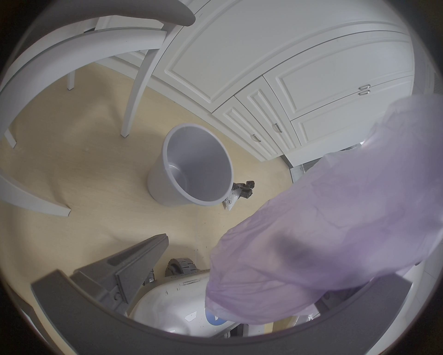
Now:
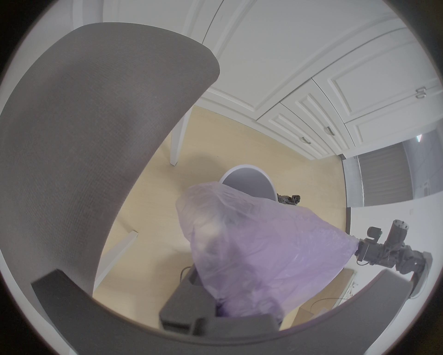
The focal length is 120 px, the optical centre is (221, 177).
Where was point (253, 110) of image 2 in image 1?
[209, 101]
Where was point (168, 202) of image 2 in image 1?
[110, 174]
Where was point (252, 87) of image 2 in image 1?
[211, 78]
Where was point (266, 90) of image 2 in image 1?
[223, 83]
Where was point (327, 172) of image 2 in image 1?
[277, 175]
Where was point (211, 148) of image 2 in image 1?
[166, 129]
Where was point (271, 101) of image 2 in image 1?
[226, 93]
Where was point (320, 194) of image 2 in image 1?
[272, 192]
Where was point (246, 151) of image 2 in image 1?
hidden
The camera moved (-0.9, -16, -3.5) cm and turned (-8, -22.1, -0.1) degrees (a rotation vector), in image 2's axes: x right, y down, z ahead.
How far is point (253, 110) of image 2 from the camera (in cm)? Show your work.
Match in image 1: (209, 101)
Lens distortion: too large to triangulate
Estimated depth ≈ 56.0 cm
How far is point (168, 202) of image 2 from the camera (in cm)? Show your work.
Match in image 1: (110, 174)
Lens distortion: too large to triangulate
Estimated depth ≈ 45.5 cm
